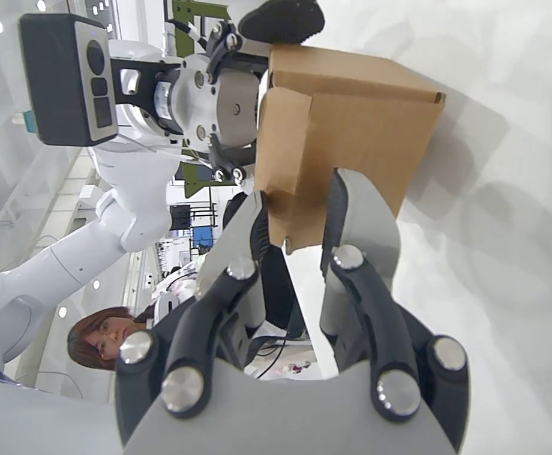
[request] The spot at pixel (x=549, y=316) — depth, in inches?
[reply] 4.3 in
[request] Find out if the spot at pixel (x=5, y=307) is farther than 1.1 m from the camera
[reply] no
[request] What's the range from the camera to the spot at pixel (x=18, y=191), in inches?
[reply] 198.0 in
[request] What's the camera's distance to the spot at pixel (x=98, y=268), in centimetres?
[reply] 53.4 cm
